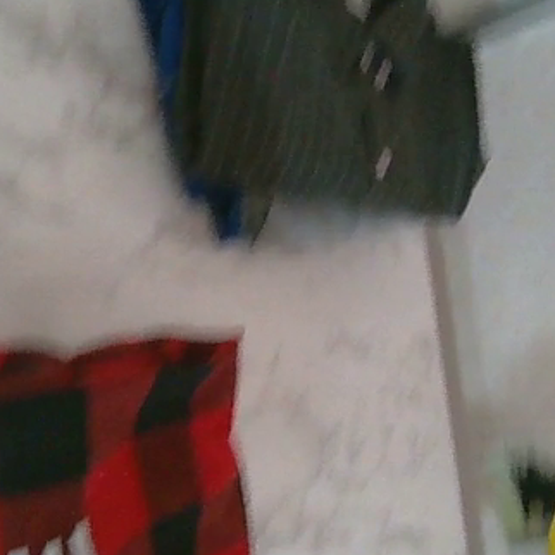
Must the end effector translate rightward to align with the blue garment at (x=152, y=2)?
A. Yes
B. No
B
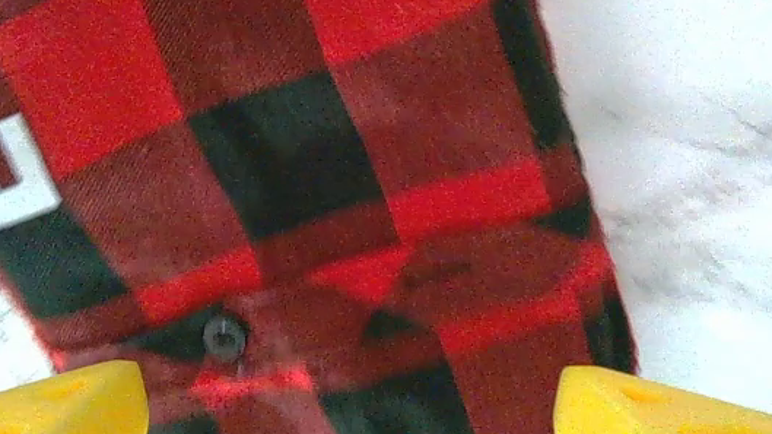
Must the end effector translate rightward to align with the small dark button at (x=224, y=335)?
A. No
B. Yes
A
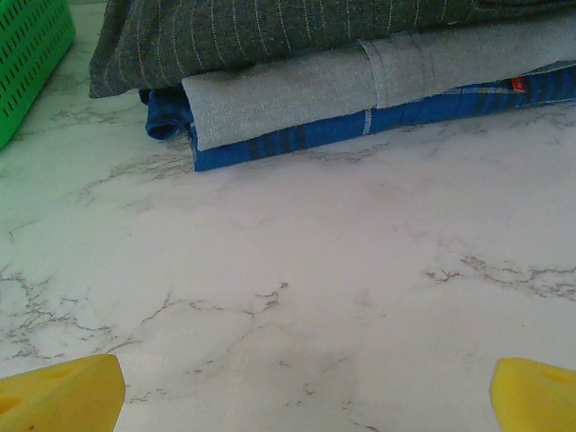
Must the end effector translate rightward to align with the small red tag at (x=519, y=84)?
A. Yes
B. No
A
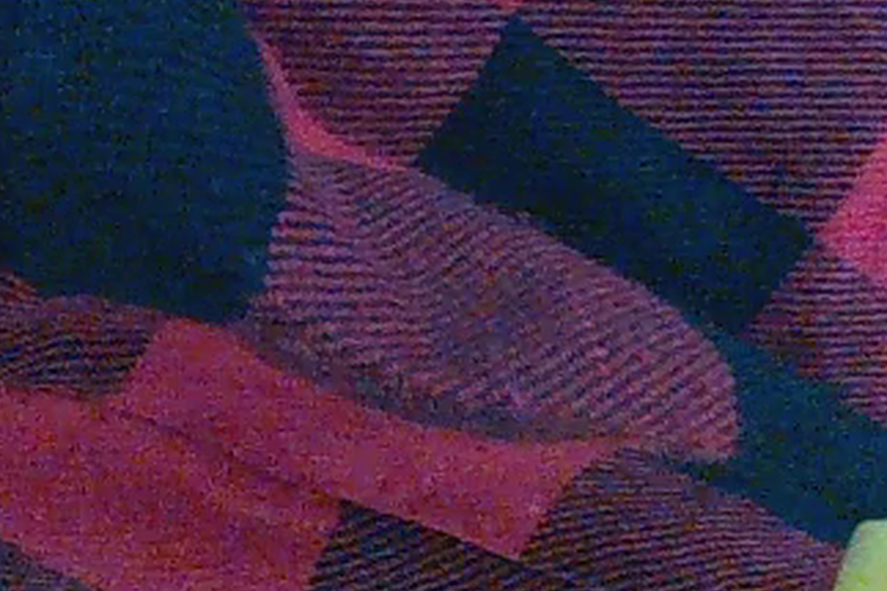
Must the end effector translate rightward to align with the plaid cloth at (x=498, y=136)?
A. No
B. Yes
B
